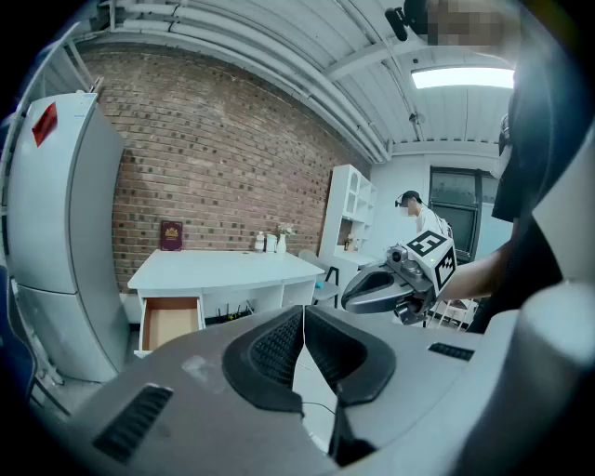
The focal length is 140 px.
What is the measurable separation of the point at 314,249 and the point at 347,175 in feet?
3.417

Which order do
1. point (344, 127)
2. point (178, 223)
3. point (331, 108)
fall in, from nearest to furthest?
point (178, 223) → point (331, 108) → point (344, 127)

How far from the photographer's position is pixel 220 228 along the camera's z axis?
3.578 ft

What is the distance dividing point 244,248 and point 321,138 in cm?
163.6

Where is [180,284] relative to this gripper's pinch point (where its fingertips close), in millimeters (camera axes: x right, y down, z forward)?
(-559, 159, 408)

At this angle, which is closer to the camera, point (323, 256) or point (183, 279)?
point (183, 279)

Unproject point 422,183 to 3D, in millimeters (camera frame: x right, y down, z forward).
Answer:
(2091, -938, 1891)

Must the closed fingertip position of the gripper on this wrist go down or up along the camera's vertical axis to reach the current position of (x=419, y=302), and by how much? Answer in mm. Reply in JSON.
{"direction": "down", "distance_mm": 52}

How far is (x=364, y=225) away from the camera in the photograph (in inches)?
83.04

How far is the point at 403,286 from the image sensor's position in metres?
0.175

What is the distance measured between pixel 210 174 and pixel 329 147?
5.010ft

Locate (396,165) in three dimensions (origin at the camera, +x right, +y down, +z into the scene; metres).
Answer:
(1.802, -1.379, 2.186)

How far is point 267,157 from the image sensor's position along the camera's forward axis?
121.7 centimetres

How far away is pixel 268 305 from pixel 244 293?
302mm

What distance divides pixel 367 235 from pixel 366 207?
574 mm

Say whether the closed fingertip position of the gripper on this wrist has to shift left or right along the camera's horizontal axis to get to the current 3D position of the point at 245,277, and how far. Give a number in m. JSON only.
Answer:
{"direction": "left", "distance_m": 0.321}

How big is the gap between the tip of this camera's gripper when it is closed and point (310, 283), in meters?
1.046

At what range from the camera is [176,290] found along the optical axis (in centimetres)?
48.3

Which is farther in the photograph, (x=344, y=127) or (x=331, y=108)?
(x=344, y=127)

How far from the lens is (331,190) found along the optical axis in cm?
175.4

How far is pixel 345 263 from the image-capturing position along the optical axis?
1.561 metres

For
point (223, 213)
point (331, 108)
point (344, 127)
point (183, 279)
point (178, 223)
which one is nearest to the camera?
point (183, 279)

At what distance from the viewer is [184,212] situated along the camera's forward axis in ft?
2.897

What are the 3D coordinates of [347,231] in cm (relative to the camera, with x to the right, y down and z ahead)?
(75.3, -9.9, 222.0)

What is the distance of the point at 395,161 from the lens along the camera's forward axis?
2194mm

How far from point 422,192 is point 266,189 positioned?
98.02 inches

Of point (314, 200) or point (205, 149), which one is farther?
point (314, 200)
